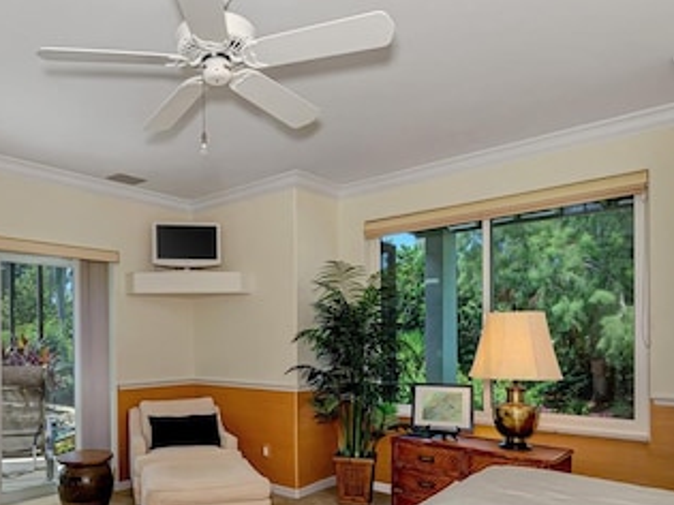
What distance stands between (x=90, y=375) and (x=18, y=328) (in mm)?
746

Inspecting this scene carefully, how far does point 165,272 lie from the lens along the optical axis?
449cm

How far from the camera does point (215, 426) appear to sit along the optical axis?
3985mm

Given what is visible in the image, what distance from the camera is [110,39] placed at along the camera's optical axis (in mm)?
2316

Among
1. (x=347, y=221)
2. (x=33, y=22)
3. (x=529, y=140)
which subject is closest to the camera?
(x=33, y=22)

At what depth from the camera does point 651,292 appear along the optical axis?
3677mm

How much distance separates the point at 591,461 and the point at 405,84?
103 inches

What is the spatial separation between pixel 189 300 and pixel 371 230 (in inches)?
70.7

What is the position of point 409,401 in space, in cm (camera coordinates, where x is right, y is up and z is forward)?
(55, -125, 449)

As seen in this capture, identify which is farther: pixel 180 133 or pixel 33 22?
pixel 180 133

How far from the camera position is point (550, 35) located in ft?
9.02

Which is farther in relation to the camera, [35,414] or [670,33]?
[35,414]

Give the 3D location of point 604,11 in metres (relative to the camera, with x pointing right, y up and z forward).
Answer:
(1.02, 0.93, 2.62)

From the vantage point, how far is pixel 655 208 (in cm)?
370

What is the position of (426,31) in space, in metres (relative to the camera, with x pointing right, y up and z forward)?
(0.33, 0.91, 2.58)

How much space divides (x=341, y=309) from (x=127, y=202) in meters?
2.08

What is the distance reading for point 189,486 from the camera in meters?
2.93

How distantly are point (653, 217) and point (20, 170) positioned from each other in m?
4.21

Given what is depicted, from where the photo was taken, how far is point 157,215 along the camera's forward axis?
4832mm

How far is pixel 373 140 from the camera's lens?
383cm

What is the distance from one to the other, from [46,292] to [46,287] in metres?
0.04

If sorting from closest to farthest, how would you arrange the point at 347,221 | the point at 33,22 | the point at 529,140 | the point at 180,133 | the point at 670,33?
1. the point at 33,22
2. the point at 670,33
3. the point at 180,133
4. the point at 529,140
5. the point at 347,221
